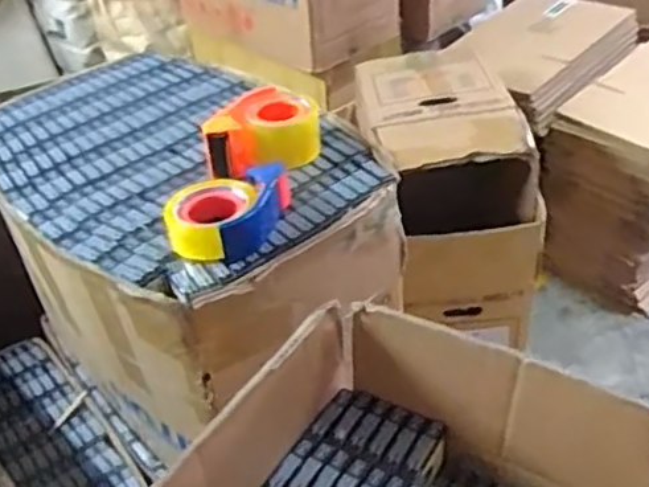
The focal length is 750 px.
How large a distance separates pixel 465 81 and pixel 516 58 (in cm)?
58.2

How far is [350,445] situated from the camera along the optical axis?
0.766 metres

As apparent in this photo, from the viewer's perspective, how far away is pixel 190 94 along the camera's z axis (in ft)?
3.857

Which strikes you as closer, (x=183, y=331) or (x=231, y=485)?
(x=231, y=485)

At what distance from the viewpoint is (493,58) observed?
234.7 centimetres

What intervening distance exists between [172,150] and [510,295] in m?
0.955

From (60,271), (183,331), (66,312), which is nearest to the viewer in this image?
(183,331)

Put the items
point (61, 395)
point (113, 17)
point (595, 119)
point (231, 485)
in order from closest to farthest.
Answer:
point (231, 485) → point (61, 395) → point (595, 119) → point (113, 17)

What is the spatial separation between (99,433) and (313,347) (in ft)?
2.256

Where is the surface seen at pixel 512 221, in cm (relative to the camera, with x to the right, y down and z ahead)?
(40.6, -4.7, 164.4)

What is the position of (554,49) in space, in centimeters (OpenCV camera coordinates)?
(69.4, -58.5, 229.5)

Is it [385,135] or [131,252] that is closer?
[131,252]

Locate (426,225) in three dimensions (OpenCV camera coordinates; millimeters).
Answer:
(217, -38, 1613)

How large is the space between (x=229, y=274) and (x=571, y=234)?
1513 mm

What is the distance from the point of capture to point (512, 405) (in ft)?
2.283

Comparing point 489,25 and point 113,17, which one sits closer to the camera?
point 489,25

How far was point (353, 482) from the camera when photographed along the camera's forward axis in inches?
29.02

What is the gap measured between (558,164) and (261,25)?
35.23 inches

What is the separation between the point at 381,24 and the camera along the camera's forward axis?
2.088 metres

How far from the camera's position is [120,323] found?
890mm

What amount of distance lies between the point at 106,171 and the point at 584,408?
68.5 cm

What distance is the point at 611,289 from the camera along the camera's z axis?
7.085 ft

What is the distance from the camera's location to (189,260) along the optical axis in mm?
824
